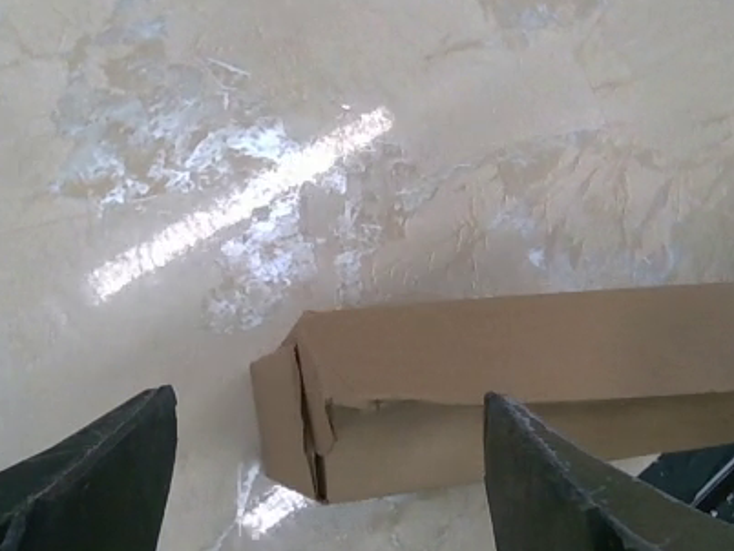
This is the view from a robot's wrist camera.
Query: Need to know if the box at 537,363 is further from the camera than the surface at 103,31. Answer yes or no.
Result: no
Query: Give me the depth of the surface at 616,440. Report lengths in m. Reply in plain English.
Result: From where the picture was taken, the surface at 616,440 is about 0.248 m away.
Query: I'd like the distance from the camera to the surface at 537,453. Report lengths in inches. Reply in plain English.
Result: In this image, the depth of the surface at 537,453 is roughly 4.1 in.
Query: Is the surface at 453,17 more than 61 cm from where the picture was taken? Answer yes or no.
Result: no
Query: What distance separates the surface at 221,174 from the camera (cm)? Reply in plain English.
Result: The distance between the lens and the surface at 221,174 is 31.9 cm.
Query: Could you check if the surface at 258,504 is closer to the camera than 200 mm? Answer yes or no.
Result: no
